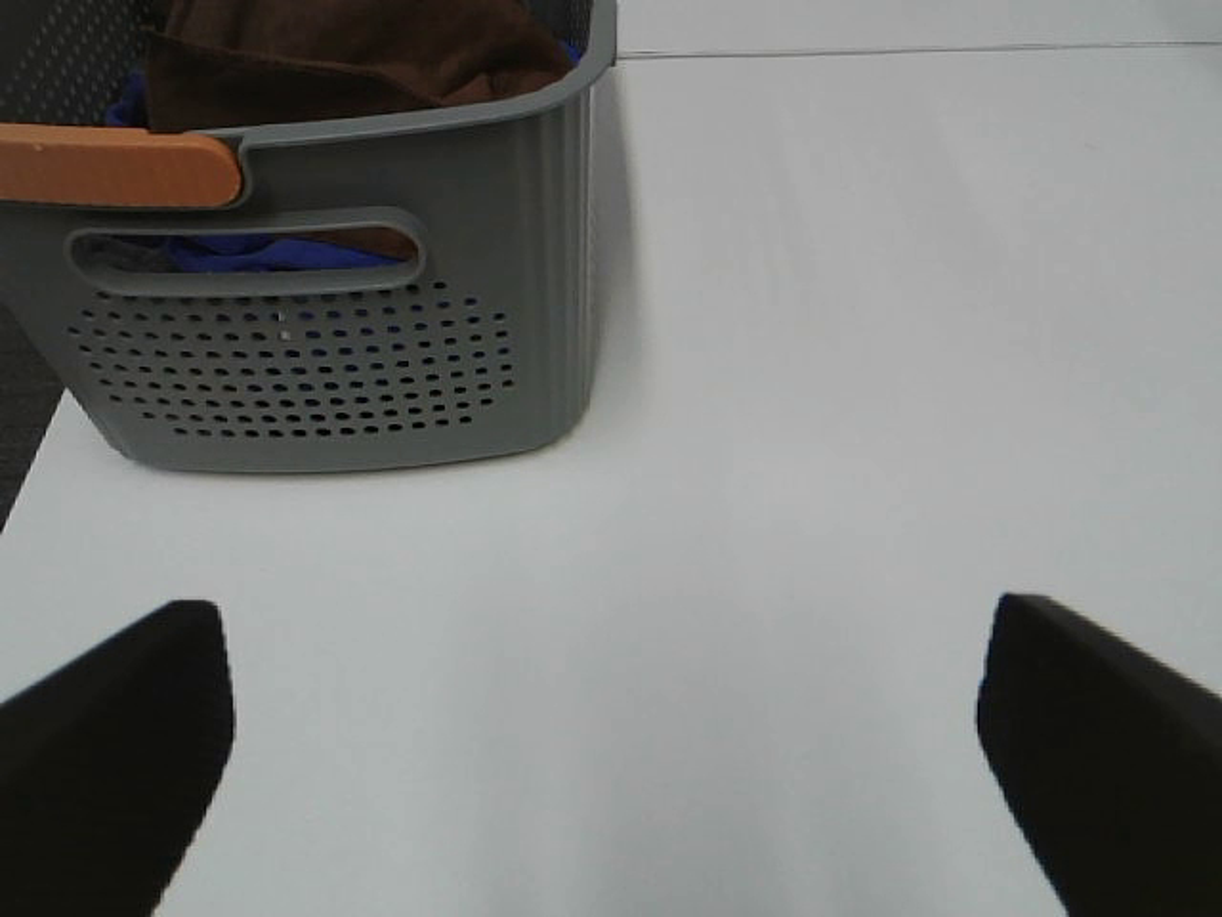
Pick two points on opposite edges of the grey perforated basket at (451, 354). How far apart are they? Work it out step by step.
True size ≈ 22.7 cm
Opposite edges: (77, 398), (589, 202)
Apparent size = √((589 − 77)² + (398 − 202)²) = 548 px
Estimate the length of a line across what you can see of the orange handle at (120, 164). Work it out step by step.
True size ≈ 2.3 cm
Opposite edges: (119, 204), (122, 128)
Apparent size = √((122 − 119)² + (204 − 128)²) = 76 px
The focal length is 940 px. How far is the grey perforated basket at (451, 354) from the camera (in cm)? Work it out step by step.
Depth = focal length × true size / apparent size = 940 × 22.7 / 548 = 38.9 cm
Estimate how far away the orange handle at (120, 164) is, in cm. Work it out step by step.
Depth = focal length × true size / apparent size = 940 × 2.3 / 76 = 28.4 cm
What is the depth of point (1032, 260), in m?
0.531
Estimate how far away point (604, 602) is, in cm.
39.5
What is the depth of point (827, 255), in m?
0.538
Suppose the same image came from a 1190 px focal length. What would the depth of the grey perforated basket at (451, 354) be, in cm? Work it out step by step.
Depth = focal length × true size / apparent size = 1190 × 22.7 / 548 = 49.3 cm
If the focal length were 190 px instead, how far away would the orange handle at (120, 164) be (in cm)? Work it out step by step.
Depth = focal length × true size / apparent size = 190 × 2.3 / 76 = 5.7 cm
